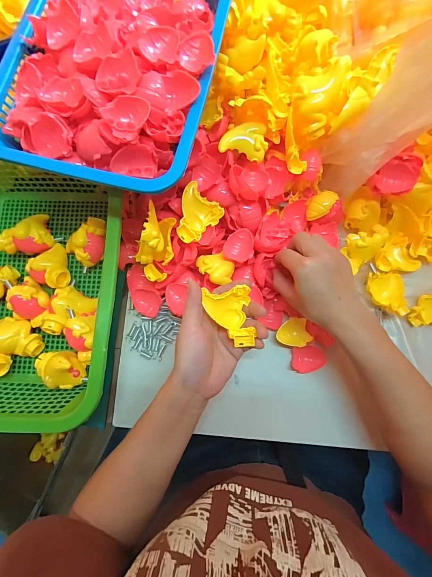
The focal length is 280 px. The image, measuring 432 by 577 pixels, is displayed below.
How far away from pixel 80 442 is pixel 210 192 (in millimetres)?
787

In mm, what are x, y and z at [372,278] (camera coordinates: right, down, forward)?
(213, -13, 385)

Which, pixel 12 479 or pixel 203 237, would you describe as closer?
pixel 203 237

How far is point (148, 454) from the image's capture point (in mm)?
286

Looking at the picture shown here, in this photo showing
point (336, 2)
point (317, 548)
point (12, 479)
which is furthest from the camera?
point (12, 479)

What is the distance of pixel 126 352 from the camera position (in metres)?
0.400

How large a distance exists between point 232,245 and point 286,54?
0.772 feet

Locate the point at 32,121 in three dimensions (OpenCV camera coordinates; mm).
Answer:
(-188, -171, 290)

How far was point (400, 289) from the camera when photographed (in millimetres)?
388

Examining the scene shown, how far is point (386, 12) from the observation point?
1.152ft

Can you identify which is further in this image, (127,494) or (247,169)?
(247,169)

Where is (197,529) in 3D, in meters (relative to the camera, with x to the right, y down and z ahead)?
(-0.017, 0.220, 0.259)

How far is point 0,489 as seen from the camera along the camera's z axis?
0.869 meters

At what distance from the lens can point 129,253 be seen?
416 millimetres

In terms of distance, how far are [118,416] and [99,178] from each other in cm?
30.4

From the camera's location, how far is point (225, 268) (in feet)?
1.246

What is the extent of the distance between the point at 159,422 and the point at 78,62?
374 millimetres

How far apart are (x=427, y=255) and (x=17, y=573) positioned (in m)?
0.556

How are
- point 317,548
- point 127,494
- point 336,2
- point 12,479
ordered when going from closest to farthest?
point 317,548
point 127,494
point 336,2
point 12,479

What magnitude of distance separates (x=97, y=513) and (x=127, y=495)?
3.6 centimetres

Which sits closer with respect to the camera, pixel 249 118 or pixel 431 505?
pixel 431 505

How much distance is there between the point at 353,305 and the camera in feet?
1.027

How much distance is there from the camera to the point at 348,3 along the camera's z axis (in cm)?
33.8
